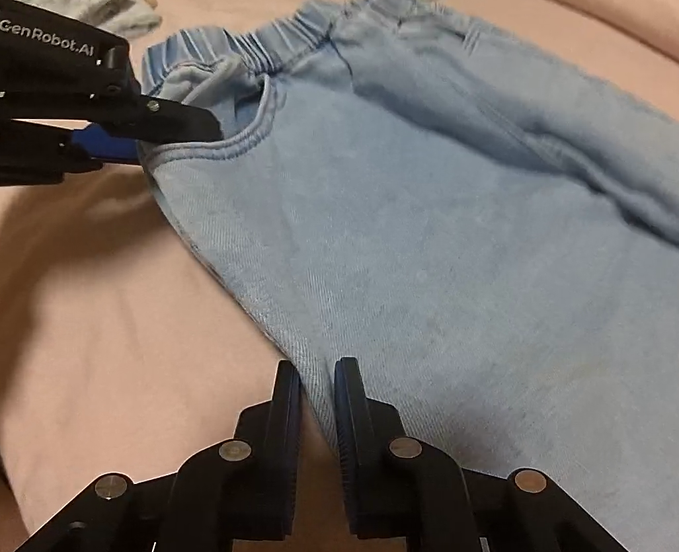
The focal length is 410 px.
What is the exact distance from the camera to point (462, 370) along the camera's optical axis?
0.132 meters

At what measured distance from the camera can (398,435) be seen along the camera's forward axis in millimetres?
86

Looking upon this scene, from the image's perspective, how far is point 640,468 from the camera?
105 mm

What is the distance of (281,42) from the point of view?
208 millimetres

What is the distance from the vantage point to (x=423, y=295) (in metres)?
0.150

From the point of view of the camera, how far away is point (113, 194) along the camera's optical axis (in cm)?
19.4

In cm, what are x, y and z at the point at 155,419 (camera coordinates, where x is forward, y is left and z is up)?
(13.2, 6.6, -5.2)

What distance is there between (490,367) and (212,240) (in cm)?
11.5

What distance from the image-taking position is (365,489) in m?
0.071

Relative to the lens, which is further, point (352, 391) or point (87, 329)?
point (87, 329)

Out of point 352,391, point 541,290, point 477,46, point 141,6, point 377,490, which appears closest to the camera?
point 377,490

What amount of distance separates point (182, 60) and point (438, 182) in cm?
14.9

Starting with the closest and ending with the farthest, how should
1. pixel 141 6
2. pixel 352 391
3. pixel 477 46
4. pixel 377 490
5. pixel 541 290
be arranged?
pixel 377 490, pixel 352 391, pixel 541 290, pixel 477 46, pixel 141 6

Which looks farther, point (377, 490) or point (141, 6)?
point (141, 6)

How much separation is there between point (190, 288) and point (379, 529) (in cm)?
12.4

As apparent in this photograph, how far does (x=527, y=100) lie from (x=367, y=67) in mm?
86

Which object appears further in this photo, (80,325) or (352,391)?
(80,325)

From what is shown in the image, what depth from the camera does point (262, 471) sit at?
0.075 meters

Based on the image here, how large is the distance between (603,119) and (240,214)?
0.185m

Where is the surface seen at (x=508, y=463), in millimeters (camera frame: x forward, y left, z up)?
(114, -54, -60)

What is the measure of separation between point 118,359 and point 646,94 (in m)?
0.396

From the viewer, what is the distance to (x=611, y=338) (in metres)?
0.133

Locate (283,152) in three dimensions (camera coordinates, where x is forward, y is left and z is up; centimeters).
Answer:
(18.9, 2.7, 5.9)
